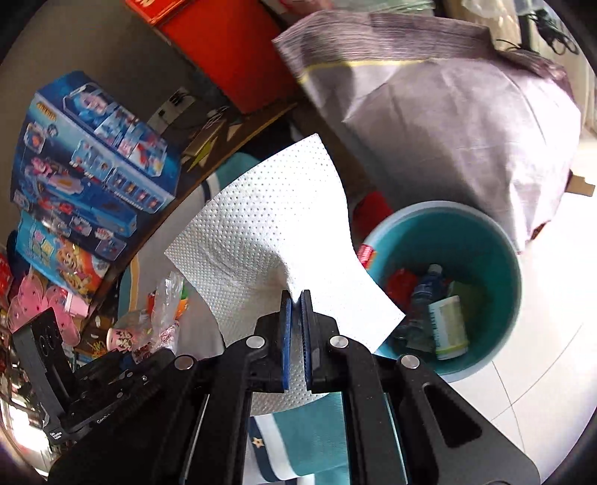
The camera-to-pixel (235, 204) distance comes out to 112mm.
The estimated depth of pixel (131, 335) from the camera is 363mm.
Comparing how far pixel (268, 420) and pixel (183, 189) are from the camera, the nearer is pixel (268, 420).
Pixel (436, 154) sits 266mm from the camera.
